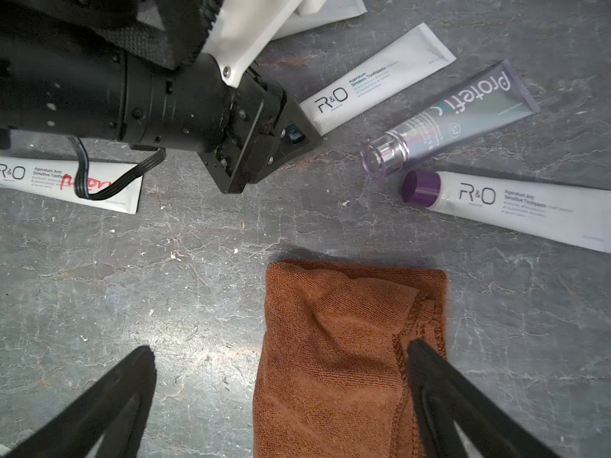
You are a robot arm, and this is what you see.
distance between the point at (442, 299) and the folded brown terry cloth seen at (345, 336) (inches) = 3.3
Euclidean distance the point at (399, 335) to the point at (454, 213) (inches) = 4.2
measured depth of the point at (276, 390) (inches) = 7.9
the folded brown terry cloth seen at (345, 336) camera depth (inches) = 8.6
